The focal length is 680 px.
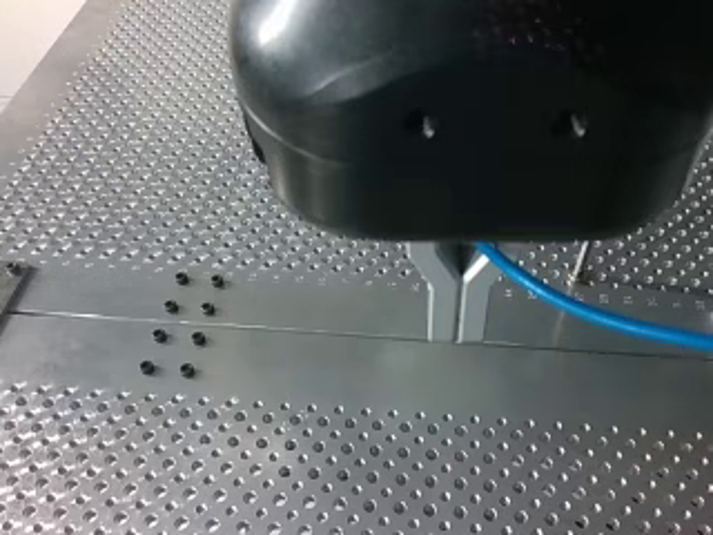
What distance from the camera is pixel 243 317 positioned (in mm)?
558

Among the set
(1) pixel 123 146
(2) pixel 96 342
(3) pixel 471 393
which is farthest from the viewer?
(1) pixel 123 146

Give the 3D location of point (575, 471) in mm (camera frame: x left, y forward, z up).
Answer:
(-152, 456, -141)

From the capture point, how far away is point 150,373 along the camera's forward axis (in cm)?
52.4

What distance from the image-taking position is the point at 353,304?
56.3 cm

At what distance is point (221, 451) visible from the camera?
480 millimetres

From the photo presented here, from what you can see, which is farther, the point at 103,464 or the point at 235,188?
the point at 235,188

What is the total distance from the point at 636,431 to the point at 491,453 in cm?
10.8

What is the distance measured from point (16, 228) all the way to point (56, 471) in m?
0.258

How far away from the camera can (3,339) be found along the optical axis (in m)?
0.552

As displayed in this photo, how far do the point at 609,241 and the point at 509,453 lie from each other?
23.9cm

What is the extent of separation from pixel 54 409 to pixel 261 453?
157 mm

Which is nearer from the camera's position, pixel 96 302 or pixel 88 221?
pixel 96 302

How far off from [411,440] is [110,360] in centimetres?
23.9

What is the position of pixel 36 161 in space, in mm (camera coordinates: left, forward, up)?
(314, 700, 104)

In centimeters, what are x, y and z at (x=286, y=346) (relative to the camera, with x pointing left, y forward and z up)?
(5.5, 53.7, -6.2)

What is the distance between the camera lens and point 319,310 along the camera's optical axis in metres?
0.559

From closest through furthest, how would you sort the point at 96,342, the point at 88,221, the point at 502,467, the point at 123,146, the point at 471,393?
the point at 502,467, the point at 471,393, the point at 96,342, the point at 88,221, the point at 123,146

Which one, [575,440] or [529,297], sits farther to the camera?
[529,297]

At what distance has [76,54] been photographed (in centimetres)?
83.2

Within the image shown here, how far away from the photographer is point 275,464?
0.469m

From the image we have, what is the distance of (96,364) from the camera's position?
0.532m

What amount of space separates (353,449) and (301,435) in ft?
0.124
